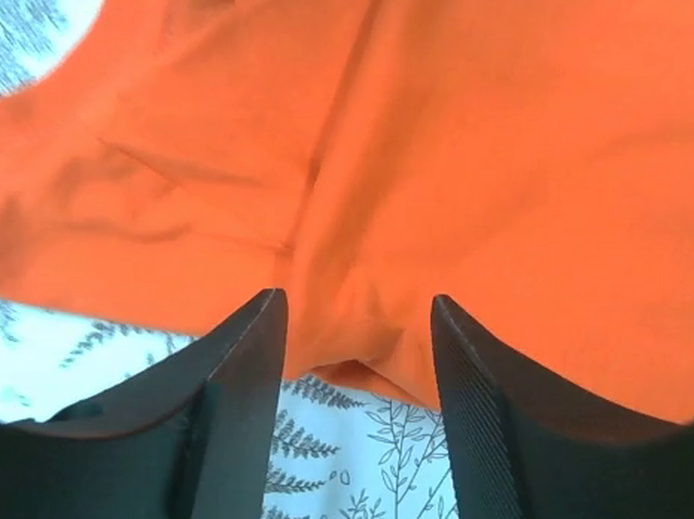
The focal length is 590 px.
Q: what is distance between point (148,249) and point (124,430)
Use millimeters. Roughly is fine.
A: Approx. 135 mm.
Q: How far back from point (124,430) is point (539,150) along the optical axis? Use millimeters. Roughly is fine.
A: Approx. 126 mm.
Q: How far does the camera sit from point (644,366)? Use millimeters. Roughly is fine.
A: Approx. 184 mm.
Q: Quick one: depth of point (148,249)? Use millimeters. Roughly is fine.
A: Approx. 189 mm.
